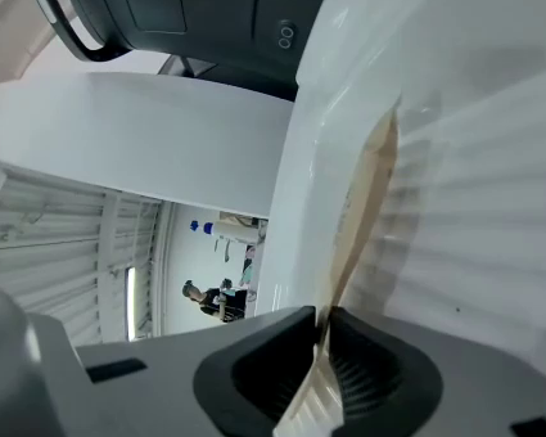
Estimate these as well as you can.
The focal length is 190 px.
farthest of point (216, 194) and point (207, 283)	Point (207, 283)
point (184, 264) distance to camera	3799 millimeters
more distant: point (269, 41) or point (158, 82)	Point (158, 82)
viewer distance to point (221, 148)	348 millimeters
